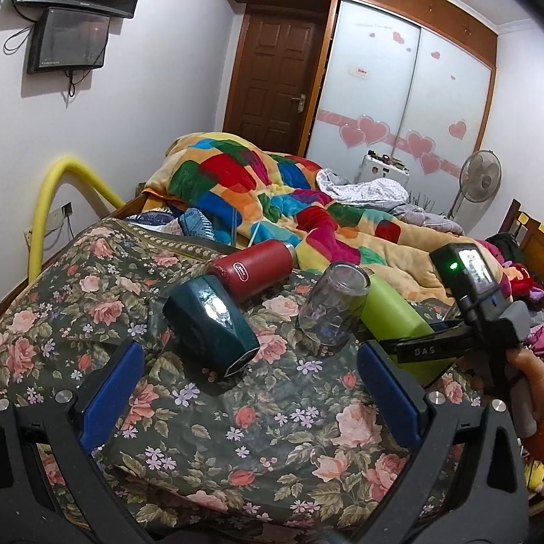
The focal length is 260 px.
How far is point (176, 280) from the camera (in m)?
0.437
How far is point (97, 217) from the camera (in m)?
1.331
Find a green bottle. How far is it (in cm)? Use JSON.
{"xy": [387, 316], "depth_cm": 28.1}
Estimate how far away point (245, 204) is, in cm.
67.8
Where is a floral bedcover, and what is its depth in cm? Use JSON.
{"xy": [283, 452], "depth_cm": 19.3}
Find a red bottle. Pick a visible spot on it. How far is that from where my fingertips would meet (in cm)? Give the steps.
Where the fingertips would meet: pixel (249, 336), depth ~ 13.1 cm
Red bottle: pixel (255, 269), depth ~ 31.6 cm
Forward = object depth - fingertip depth = 31.6 - 13.1 = 18.5 cm
Right of the fingertips ~ 0.6 cm
Down from the fingertips ~ -3.5 cm
Distance = sqrt(forward**2 + right**2 + down**2) = sqrt(18.5**2 + 0.6**2 + (-3.5)**2) = 18.8 cm
